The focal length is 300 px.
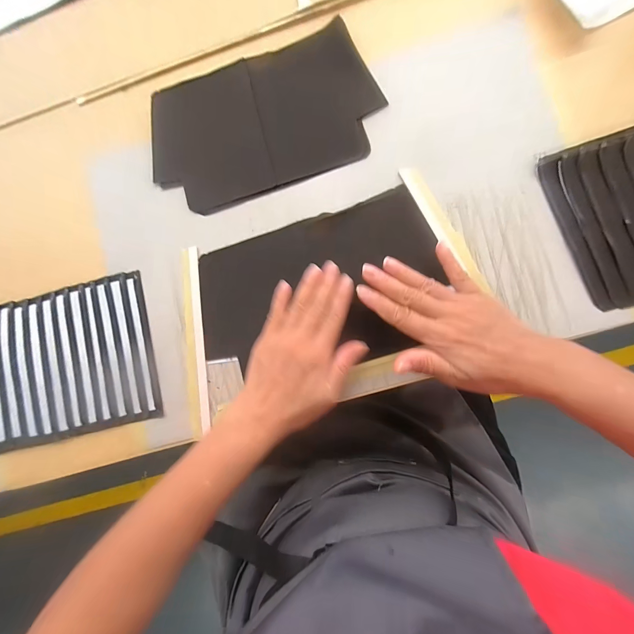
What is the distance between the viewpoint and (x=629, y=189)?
0.308m

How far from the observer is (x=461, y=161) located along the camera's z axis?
33.4 cm

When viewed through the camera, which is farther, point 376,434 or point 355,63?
point 376,434

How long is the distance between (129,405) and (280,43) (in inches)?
18.13

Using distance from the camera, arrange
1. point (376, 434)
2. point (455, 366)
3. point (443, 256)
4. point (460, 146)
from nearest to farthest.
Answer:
point (455, 366) < point (443, 256) < point (460, 146) < point (376, 434)

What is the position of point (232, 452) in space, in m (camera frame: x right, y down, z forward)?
(-0.073, 0.117, 0.261)

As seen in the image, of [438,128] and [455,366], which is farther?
[438,128]

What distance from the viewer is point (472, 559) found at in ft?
0.721

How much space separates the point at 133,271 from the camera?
0.361 metres

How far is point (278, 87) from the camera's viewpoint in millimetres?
356

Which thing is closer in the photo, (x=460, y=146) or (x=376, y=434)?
(x=460, y=146)

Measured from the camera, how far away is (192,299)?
349 mm

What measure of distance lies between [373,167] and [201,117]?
0.220 metres

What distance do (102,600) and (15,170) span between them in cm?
47.2

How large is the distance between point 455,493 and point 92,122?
63.7cm

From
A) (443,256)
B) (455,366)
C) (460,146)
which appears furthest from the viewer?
(460,146)

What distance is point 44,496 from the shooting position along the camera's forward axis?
1544mm

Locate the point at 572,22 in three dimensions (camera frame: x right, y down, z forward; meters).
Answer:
(0.273, -0.314, 0.325)

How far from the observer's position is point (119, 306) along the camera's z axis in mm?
356

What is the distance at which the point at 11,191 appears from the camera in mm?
376

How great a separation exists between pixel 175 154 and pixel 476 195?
1.165ft

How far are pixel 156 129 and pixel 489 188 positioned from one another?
399 millimetres

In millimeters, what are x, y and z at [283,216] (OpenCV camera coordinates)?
(-39, -116, 350)
